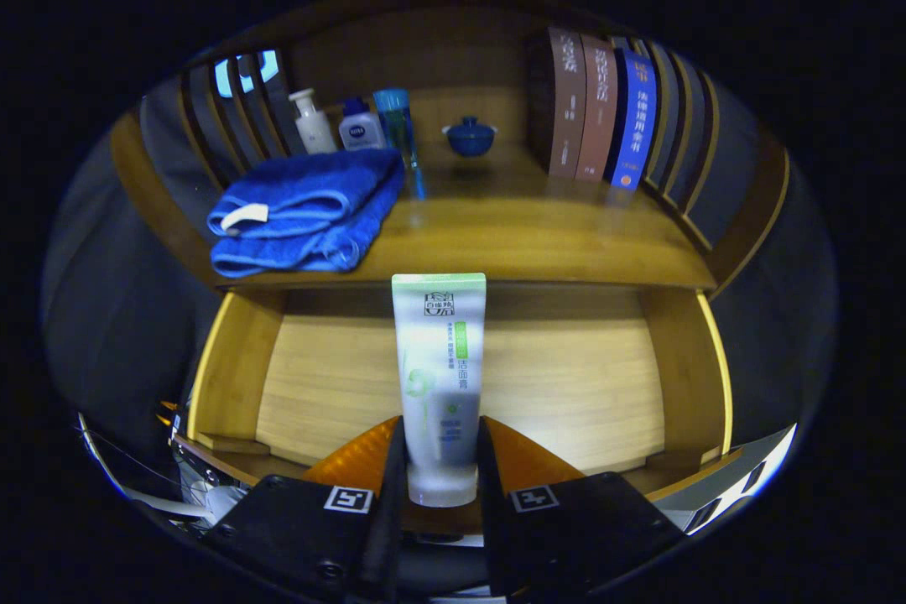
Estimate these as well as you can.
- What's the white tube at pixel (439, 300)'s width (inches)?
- about 1.4 inches
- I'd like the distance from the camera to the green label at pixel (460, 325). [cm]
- about 11.8 centimeters
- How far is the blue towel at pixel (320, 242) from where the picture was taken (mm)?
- about 201 millimeters
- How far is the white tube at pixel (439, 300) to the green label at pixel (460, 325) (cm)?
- about 1.6 centimeters
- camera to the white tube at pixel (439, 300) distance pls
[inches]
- about 4.6 inches
